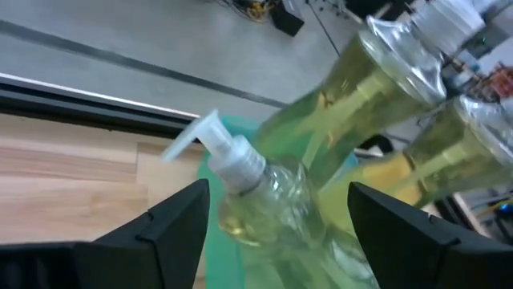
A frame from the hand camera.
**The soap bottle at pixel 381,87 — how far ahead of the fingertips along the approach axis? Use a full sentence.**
Moving straight along its axis, the tool tip reaches the level of the soap bottle at pixel 381,87 after 0.052 m.

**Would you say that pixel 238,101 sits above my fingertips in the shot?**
Yes.

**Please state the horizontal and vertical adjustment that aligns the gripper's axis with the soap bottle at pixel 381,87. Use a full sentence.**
The sideways and vertical offset from the gripper's axis to the soap bottle at pixel 381,87 is 0.059 m right and 0.037 m up.

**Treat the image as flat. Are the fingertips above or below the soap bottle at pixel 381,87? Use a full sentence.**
In the image, the fingertips are below the soap bottle at pixel 381,87.

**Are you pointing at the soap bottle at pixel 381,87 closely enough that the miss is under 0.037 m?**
no

